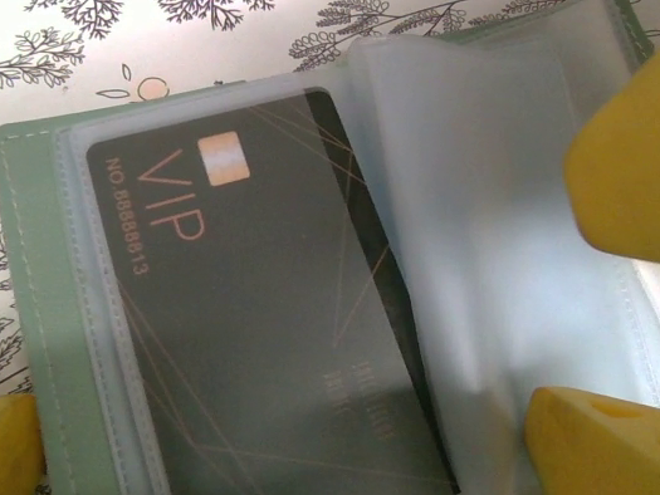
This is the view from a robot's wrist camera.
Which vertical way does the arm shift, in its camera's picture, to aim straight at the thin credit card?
up
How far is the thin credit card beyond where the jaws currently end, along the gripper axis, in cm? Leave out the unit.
0.9
